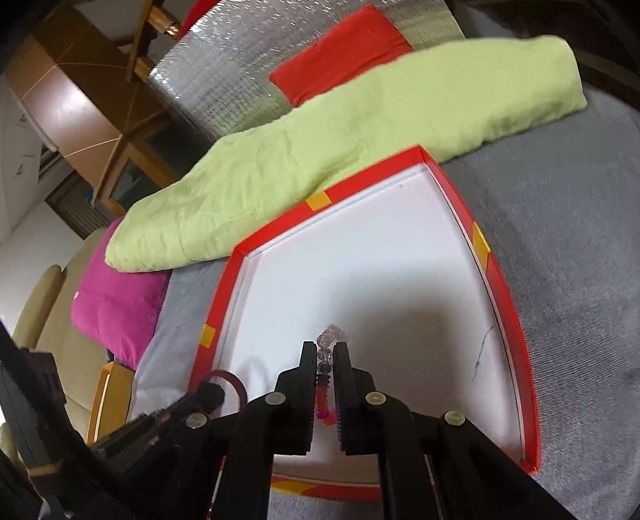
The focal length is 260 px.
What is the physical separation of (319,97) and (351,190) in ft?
1.203

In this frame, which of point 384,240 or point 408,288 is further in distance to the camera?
point 384,240

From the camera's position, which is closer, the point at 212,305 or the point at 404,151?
the point at 404,151

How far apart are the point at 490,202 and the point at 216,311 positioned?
297 mm

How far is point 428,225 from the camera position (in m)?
0.191

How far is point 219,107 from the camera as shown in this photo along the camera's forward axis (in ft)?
2.492

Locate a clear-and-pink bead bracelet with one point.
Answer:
(322,388)

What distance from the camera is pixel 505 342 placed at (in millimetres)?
104

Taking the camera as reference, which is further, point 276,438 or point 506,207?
point 506,207

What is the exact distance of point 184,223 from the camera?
0.354 m

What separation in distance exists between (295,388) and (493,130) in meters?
0.289

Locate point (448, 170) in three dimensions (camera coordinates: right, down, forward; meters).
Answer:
(0.129, -0.093, 0.225)

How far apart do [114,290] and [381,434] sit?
24.29 inches

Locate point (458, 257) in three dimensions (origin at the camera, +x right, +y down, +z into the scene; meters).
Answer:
(0.095, -0.003, 0.158)

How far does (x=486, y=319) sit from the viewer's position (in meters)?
0.122

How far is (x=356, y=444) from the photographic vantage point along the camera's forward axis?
0.059m

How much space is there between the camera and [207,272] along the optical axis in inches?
16.11

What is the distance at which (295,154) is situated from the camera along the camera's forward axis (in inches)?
11.88
